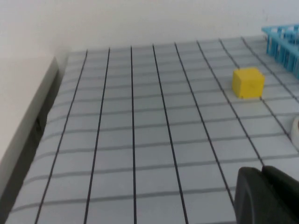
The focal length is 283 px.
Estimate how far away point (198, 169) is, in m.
0.325
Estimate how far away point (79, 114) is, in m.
0.434
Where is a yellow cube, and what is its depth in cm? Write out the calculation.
Pixel: (248, 82)
Edges: (231, 82), (264, 82)
Apparent size = 264 - 231 = 33 px
Actual size ≈ 4.9 cm
Distance from the camera = focal length · actual size / apparent size = 283 · 4.9 / 33 = 42.0 cm
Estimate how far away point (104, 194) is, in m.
0.302
